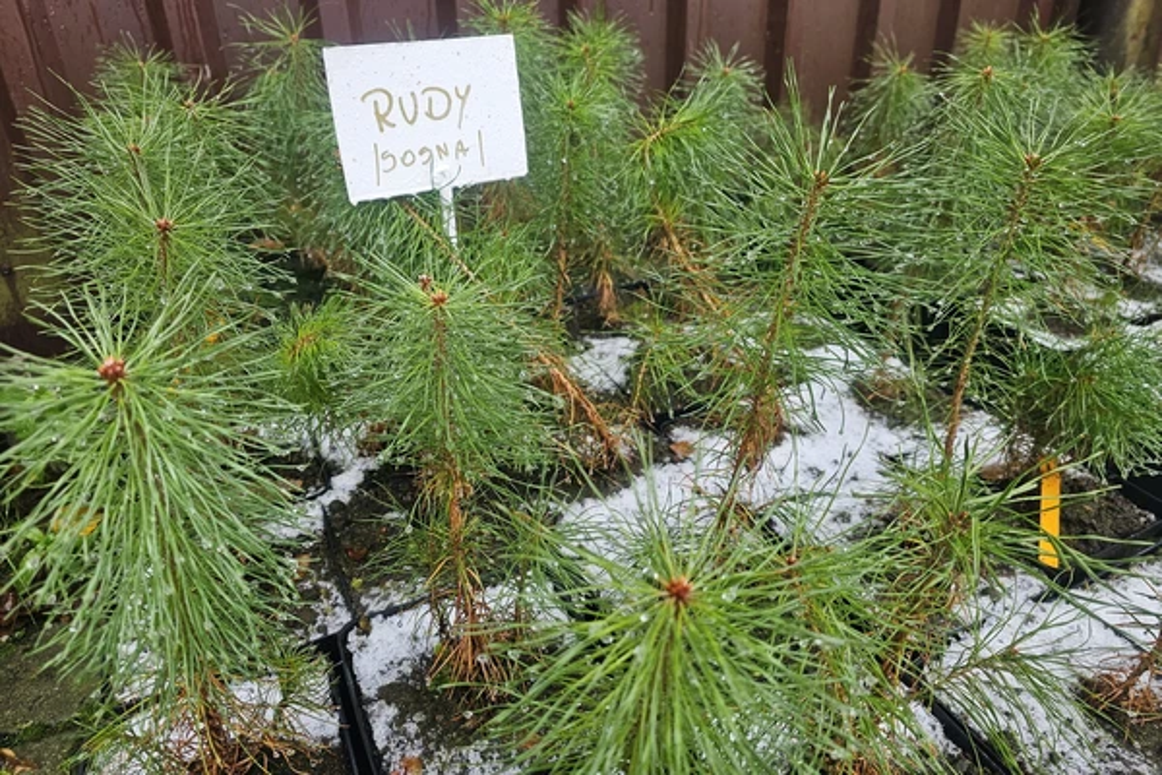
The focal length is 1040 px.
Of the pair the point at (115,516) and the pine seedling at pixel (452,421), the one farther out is the pine seedling at pixel (452,421).
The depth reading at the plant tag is 0.649m.
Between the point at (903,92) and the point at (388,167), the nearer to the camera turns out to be the point at (388,167).
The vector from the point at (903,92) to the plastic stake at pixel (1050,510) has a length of 0.477m.
